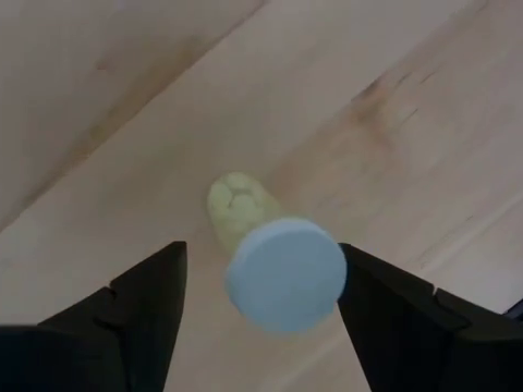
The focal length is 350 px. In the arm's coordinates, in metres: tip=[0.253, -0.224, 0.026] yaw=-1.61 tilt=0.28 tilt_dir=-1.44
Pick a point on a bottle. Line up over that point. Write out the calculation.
Bottle: at (280, 267)
Spot straight below the gripper: (264, 260)
Offset right in the picture: about -0.007 m, ignoring height (the point only appears right of the landing spot because of the viewpoint)
Offset up in the picture: about 0.014 m
Picture right, in the arm's axes = (cos(yaw), sin(yaw)) = (cos(-1.61), sin(-1.61)) = (-0.039, -0.999)
Picture up, in the arm's axes = (-sin(yaw), cos(yaw)) = (0.999, -0.039)
Move = offset right * picture right + offset up * picture up = -0.007 * (-0.039, -0.999) + 0.014 * (0.999, -0.039) = (0.014, 0.006) m
Target = tip + move = (0.253, -0.224) + (0.014, 0.006) = (0.267, -0.218) m
Distance to move = sqrt(0.014^2 + 0.006^2) = 0.015 m
Already lined up (within 0.02 m)? 0.015 < 0.02, so yes
